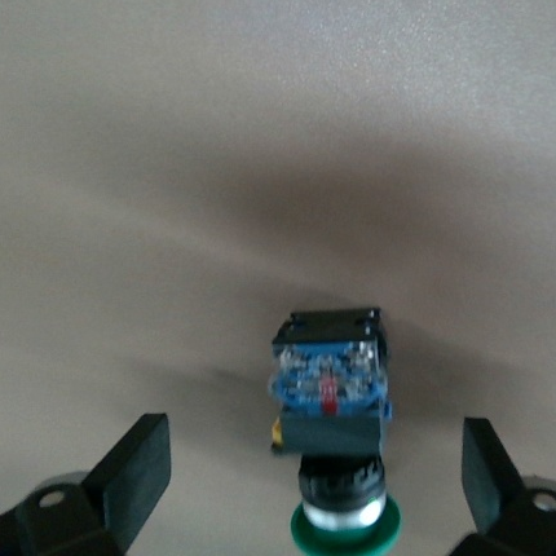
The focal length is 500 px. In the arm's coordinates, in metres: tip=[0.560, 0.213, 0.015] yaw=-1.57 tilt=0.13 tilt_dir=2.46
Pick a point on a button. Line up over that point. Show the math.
Button: pixel (329, 389)
Spot straight below the gripper: (320, 429)
Offset right in the picture ≈ 0.004 m
Offset up in the picture ≈ 0.019 m
Picture right, in the arm's axes = (cos(yaw), sin(yaw)) = (cos(-1.57), sin(-1.57)) = (0.001, -1.000)
Picture up, in the arm's axes = (-sin(yaw), cos(yaw)) = (1.000, 0.001)
Move = offset right * picture right + offset up * picture up = 0.004 * (0.001, -1.000) + 0.019 * (1.000, 0.001) = (0.019, -0.004) m
Target = tip + move = (0.560, 0.213) + (0.019, -0.004) = (0.579, 0.209) m
Distance to move = sqrt(0.019^2 + (-0.004)^2) = 0.019 m
Lined up before the move (within 0.02 m)? 0.019 < 0.02, so yes
